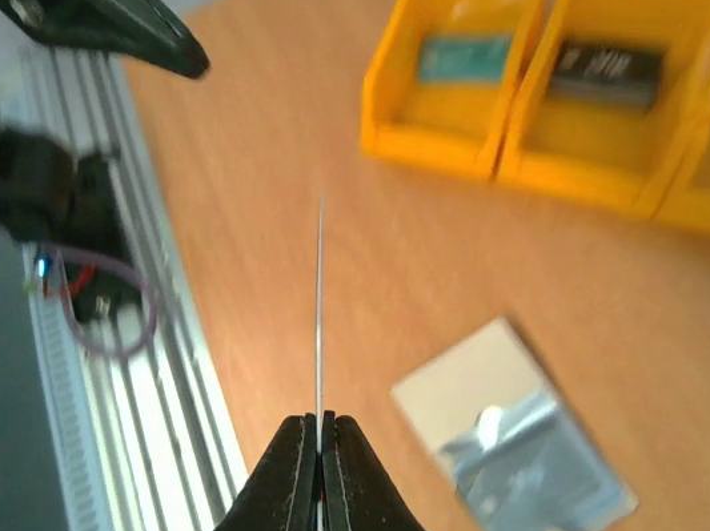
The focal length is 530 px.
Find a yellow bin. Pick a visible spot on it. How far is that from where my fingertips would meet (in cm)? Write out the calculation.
Where the fingertips would meet: at (319, 442), depth ≈ 9.5 cm
Yellow bin: at (430, 137), depth ≈ 44.7 cm
Forward = object depth − fingertip depth = 44.7 − 9.5 = 35.2 cm
Right of the fingertips ≈ 9.7 cm
Down from the fingertips ≈ -13.6 cm
Total distance = √(forward² + right² + down²) = √(35.2² + 9.7² + (-13.6)²) = 39.0 cm
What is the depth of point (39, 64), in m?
0.68
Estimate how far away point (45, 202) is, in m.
0.43
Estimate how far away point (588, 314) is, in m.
0.41
